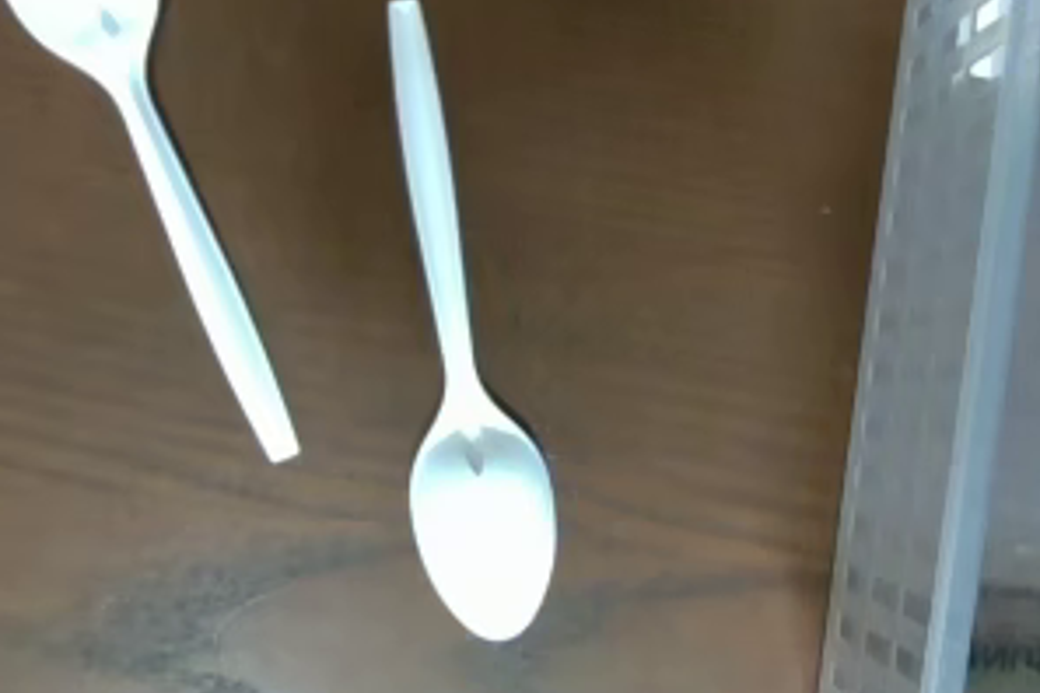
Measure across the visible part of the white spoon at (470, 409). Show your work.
True span ≈ 16.8 cm
Endpoints: (420, 5), (499, 637)
Span in the image = √((499 − 420)² + (637 − 5)²) = 637 px
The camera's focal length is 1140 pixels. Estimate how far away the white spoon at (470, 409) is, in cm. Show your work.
Depth = focal length × true span ÷ span in the image = 1140 × 16.8 ÷ 637 = 30.1 cm
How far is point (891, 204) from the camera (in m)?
0.31
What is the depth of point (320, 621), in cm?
30.0
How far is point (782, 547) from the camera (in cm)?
31.5
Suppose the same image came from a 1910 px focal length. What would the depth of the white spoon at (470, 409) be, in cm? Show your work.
Depth = focal length × true span ÷ span in the image = 1910 × 16.8 ÷ 637 = 50.4 cm
